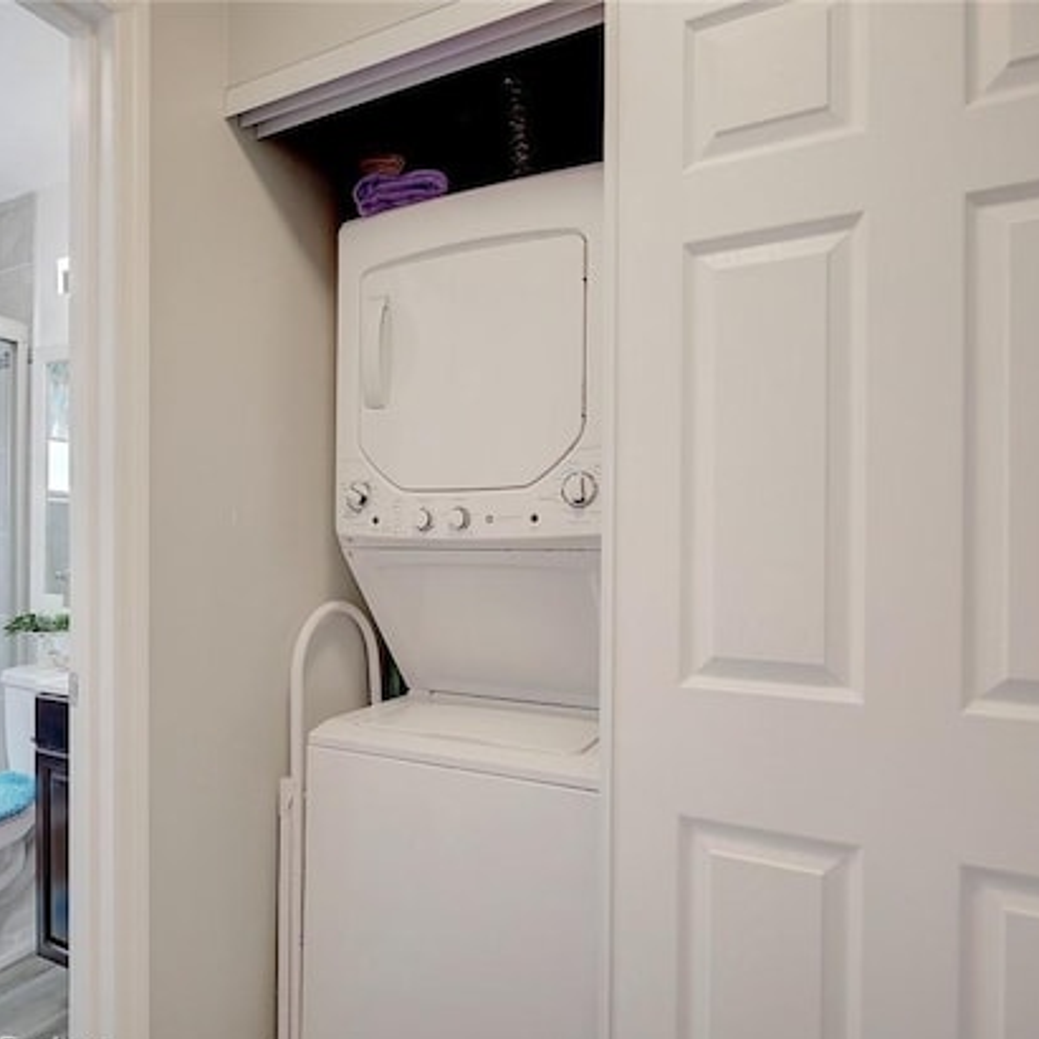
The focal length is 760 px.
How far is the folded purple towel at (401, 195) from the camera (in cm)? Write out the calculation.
Endpoints: (353, 200), (446, 175)
Physical size ~ 20.1 cm
Size in pixels = sqrt((446 - 353)**2 + (200 - 175)**2) = 96 px
Distance = focal length * physical size / size in pixels = 760 * 20.1 / 96 = 159.1 cm
